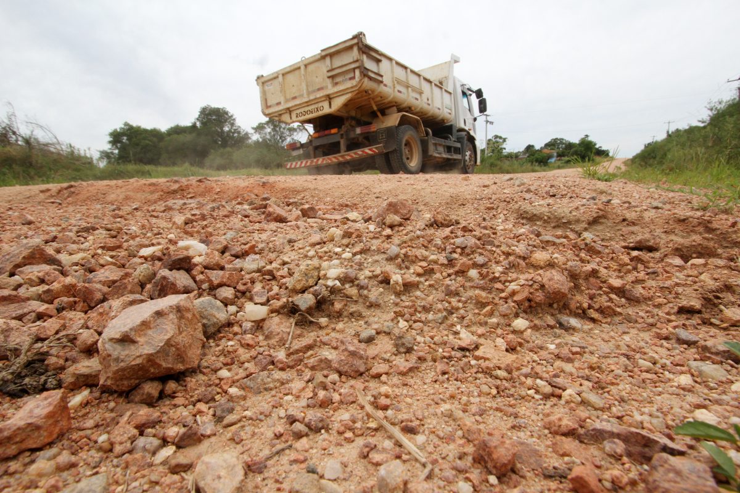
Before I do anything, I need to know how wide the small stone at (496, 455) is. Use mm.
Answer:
44 mm
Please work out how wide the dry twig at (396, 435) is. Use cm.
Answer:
0.9 cm
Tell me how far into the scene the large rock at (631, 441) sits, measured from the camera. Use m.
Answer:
0.427 m
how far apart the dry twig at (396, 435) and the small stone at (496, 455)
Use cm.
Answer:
10.5 cm
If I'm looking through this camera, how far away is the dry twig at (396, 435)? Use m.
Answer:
0.451 m
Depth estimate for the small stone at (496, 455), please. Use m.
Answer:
0.419 m
